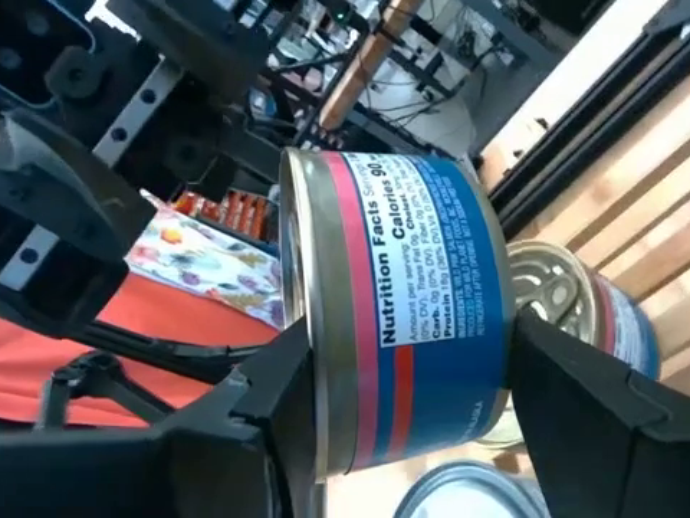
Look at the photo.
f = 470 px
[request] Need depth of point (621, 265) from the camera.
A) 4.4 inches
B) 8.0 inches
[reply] B
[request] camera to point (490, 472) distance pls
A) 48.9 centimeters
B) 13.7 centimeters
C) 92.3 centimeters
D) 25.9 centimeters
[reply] B
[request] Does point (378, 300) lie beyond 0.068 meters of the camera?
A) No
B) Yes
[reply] B
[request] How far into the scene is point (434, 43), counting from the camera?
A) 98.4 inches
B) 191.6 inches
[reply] A
